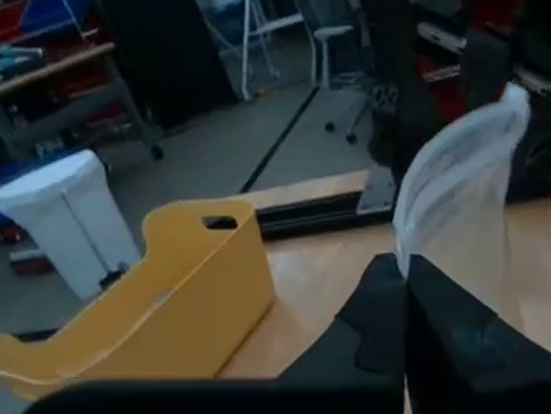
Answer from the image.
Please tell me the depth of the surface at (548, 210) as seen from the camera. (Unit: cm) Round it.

55 cm

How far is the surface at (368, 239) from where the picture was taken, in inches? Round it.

25 in

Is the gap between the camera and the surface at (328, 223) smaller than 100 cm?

yes

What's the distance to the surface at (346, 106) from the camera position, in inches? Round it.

146 in

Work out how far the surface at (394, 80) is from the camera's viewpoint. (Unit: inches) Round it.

22 in

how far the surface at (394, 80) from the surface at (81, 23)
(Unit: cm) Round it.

446 cm

